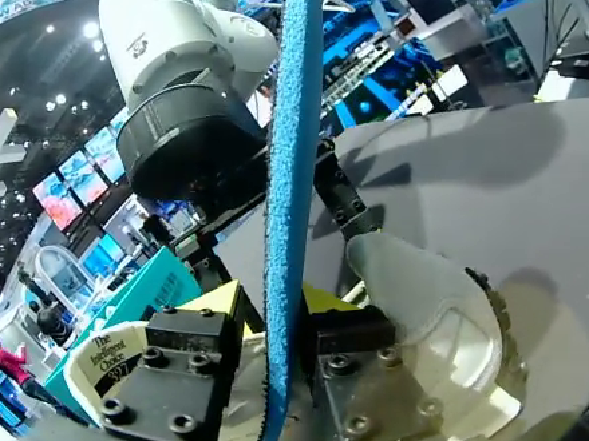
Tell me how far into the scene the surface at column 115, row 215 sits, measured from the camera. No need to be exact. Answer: 5.2 m
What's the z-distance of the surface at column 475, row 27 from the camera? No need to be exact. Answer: 1.5 m
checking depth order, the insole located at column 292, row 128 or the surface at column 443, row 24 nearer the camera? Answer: the insole located at column 292, row 128
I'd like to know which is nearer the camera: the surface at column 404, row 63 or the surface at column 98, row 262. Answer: the surface at column 404, row 63
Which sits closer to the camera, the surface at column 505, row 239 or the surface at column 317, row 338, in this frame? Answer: the surface at column 317, row 338
